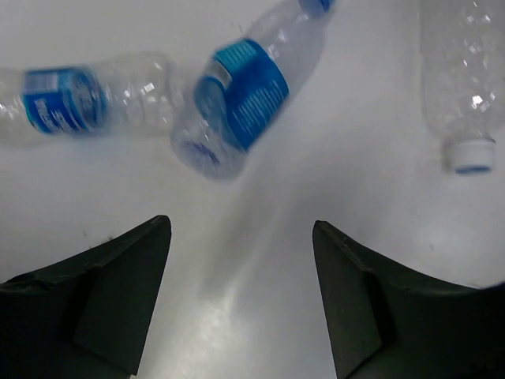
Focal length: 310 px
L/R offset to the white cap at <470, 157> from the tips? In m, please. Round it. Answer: 0.18 meters right
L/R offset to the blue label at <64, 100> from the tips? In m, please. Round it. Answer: 0.15 meters left
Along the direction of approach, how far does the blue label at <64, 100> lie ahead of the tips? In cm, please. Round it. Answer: ~13 centimeters
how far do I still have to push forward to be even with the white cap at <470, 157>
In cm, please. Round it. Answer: ~10 centimeters
